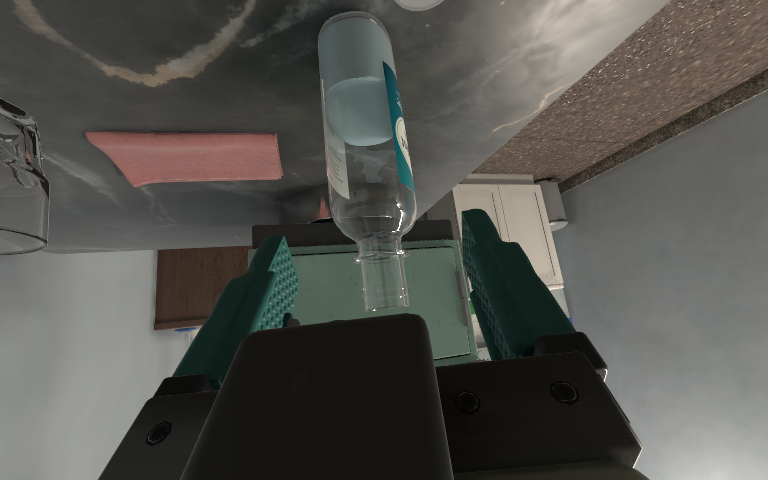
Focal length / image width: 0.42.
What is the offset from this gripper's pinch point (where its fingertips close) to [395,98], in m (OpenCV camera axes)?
(0.010, -0.082, 0.029)

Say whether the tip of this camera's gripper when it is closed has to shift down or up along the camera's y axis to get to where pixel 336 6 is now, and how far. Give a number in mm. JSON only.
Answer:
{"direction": "up", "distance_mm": 132}

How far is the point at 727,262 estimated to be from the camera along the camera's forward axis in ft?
5.734

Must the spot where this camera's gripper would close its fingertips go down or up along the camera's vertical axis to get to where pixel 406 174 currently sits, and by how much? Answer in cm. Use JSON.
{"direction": "up", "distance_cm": 3.8}

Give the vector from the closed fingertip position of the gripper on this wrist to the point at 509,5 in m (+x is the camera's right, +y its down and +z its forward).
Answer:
(0.077, -0.141, 0.041)

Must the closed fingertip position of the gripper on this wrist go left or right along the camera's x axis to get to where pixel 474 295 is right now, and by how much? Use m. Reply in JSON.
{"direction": "right", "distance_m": 0.039}

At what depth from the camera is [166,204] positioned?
1.368 feet

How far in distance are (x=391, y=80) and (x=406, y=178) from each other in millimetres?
59

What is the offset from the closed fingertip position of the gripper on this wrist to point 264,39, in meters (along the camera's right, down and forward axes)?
(-0.067, -0.123, 0.044)

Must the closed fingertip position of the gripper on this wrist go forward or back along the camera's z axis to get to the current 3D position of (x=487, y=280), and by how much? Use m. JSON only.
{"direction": "back", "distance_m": 0.050}

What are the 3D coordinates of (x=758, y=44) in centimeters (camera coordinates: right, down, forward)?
(153.6, -80.2, 139.6)

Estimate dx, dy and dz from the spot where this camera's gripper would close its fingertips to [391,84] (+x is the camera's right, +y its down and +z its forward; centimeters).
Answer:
(0.8, -8.9, 2.8)

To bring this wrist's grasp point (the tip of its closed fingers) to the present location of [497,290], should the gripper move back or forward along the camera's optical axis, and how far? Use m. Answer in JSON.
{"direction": "back", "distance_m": 0.055}

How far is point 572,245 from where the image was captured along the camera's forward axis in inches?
104.93

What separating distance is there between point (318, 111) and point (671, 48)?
1.746 m

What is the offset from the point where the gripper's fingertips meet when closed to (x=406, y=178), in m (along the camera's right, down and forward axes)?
(0.015, -0.035, 0.016)

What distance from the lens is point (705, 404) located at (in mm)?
1867

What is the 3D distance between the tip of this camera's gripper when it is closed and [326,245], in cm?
23.7

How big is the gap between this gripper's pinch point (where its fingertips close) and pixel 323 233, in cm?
24.3

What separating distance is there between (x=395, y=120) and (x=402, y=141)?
0.037 ft
